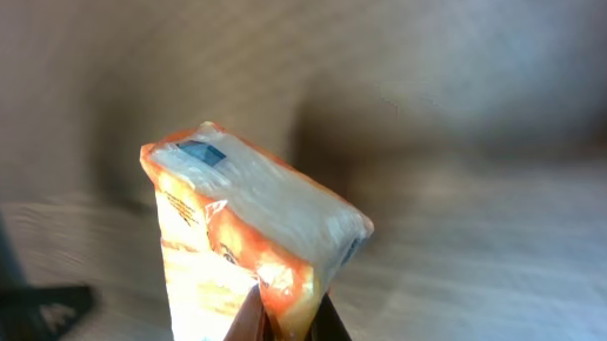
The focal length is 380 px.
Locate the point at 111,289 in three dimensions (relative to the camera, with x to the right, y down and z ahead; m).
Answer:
(-0.154, 0.095, 0.298)

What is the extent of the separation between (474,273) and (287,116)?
8.4 cm

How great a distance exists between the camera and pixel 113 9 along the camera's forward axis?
0.192 m

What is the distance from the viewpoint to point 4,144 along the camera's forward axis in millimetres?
355

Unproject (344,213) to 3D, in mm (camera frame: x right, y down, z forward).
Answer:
(9, 10, 89)

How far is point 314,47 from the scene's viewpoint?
131 millimetres

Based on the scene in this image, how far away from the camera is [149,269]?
0.249 m

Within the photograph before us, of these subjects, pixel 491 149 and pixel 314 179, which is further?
pixel 314 179

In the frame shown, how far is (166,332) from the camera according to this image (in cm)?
26.0

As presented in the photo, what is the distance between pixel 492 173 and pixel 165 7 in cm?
15.0

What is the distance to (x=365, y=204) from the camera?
0.451 ft

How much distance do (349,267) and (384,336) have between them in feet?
0.099

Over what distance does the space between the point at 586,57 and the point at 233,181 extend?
0.289 ft

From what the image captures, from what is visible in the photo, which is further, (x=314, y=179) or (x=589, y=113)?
(x=314, y=179)

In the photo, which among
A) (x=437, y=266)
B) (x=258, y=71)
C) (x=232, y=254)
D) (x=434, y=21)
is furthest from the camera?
(x=258, y=71)

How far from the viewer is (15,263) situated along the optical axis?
0.438 meters

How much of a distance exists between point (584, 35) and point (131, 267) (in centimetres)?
27.4

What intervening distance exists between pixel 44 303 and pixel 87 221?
0.115m

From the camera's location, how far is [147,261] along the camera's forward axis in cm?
24.8

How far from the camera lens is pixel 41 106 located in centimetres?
27.9

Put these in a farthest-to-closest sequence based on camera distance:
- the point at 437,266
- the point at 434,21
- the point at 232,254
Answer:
1. the point at 437,266
2. the point at 434,21
3. the point at 232,254

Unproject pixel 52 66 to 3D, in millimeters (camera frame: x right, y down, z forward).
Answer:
(-171, -71, 250)
